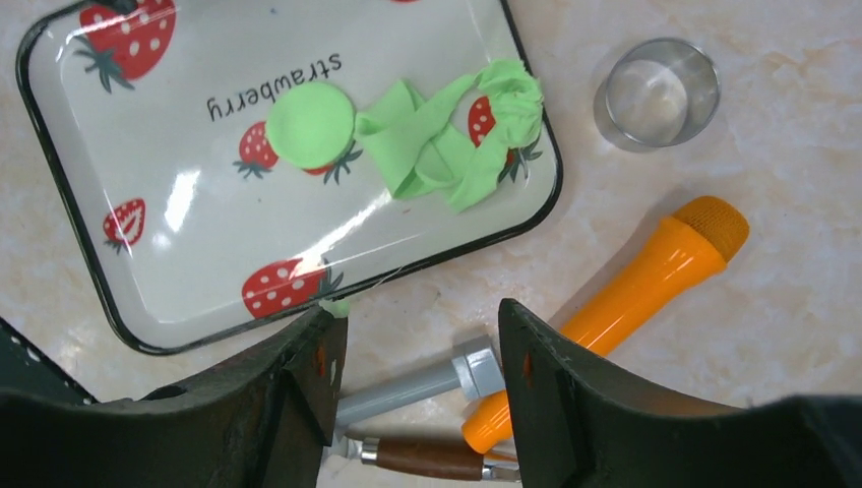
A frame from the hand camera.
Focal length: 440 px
In the image, should the dough at x=437, y=153 move up or down to reach the orange plastic rolling pin at x=640, y=285?
[1] down [2] up
1
Relative to the dough at x=437, y=153, which way is the orange plastic rolling pin at x=640, y=285 in the photo: right or left?
[1] left [2] right
2
